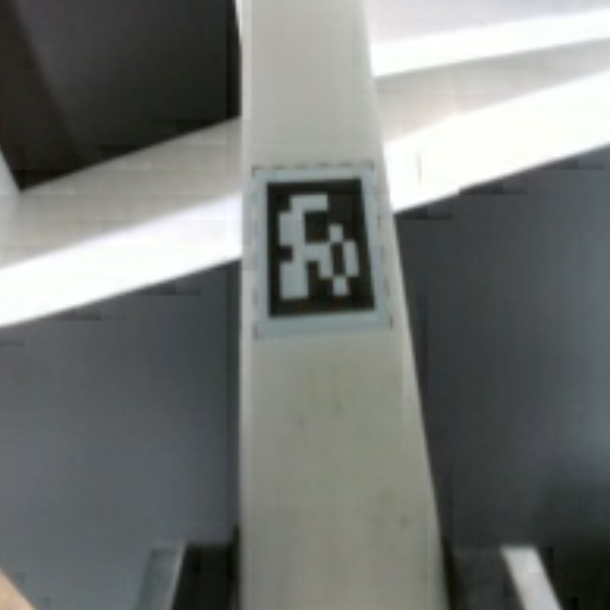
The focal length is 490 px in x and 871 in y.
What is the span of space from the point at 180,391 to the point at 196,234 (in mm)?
112

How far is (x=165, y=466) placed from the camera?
0.349m

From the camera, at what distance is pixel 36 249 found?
0.733 ft

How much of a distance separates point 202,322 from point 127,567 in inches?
7.58

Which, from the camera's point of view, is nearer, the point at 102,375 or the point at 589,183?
the point at 589,183

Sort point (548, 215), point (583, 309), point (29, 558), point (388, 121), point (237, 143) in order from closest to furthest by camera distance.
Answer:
point (388, 121)
point (237, 143)
point (548, 215)
point (583, 309)
point (29, 558)

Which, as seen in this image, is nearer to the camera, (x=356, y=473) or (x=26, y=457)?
(x=356, y=473)

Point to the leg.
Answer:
[322,316]

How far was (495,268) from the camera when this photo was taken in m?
0.269

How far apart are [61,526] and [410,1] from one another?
33.6 cm

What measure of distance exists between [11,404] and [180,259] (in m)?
0.169

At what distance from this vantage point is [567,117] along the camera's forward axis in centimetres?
19.4

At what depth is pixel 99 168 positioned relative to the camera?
0.774 ft

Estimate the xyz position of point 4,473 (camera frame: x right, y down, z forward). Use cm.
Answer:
(-21.1, 6.6, 35.0)

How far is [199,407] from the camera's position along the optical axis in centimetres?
32.0

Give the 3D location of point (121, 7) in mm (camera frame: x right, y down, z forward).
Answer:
(-75, -68, 204)

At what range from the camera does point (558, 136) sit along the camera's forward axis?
198 mm

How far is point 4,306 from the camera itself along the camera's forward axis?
0.232 metres
